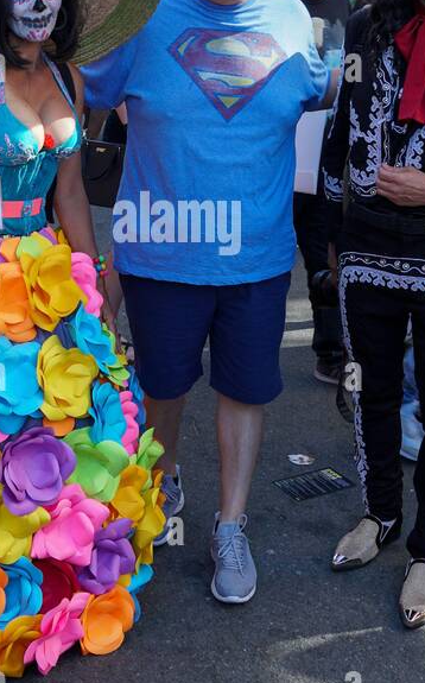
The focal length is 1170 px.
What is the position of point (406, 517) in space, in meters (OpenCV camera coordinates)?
(0.72, 0.65, 4.41)

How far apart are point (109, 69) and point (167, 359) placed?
89cm

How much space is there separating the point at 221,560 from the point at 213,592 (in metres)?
0.10

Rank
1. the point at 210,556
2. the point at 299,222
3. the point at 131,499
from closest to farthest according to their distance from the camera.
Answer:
the point at 131,499, the point at 210,556, the point at 299,222

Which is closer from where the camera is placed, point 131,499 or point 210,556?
point 131,499

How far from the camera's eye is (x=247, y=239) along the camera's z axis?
3427mm

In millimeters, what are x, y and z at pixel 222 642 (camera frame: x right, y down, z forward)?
(28, 883, 3506)

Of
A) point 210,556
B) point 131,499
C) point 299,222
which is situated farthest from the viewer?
point 299,222

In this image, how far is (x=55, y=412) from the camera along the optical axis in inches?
122

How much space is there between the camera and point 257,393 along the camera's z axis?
3.62 metres

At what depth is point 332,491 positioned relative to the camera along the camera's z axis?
4526mm

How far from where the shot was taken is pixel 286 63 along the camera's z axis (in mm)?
3399

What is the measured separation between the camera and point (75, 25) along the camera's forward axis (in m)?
3.36

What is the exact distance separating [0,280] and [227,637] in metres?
1.27

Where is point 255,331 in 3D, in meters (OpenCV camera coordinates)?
(0.13, -0.03, 3.56)

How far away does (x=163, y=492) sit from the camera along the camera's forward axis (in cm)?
411

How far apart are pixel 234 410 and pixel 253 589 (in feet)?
1.85

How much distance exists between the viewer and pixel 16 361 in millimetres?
3094

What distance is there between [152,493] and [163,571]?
1.86ft

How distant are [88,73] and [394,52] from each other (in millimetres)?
894

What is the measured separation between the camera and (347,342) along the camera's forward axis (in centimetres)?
368

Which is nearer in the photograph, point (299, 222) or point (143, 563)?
point (143, 563)

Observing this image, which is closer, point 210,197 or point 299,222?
point 210,197
